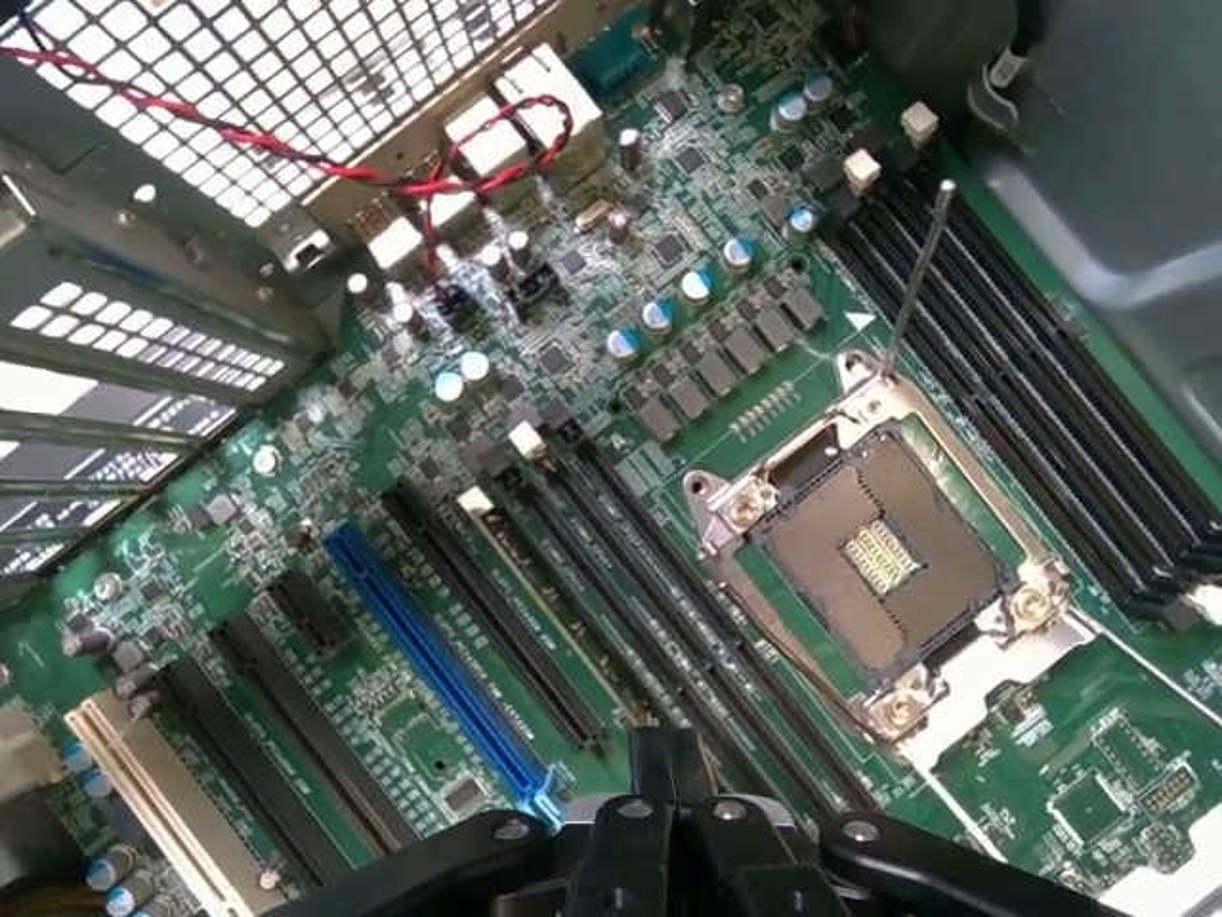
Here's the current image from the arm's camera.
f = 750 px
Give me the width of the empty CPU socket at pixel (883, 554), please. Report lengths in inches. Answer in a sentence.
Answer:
The empty CPU socket at pixel (883, 554) has a width of 1.9 inches.
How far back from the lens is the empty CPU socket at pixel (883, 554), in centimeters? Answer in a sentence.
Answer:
Seen from the camera, the empty CPU socket at pixel (883, 554) lies at a depth of 21.3 centimeters.
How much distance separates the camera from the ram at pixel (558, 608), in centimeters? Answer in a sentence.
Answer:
The z-distance from the camera to the ram at pixel (558, 608) is 21.4 centimeters.
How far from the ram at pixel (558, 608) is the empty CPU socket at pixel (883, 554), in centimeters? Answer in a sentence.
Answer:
Taking depth into account, the empty CPU socket at pixel (883, 554) and the ram at pixel (558, 608) are 9.4 centimeters apart.
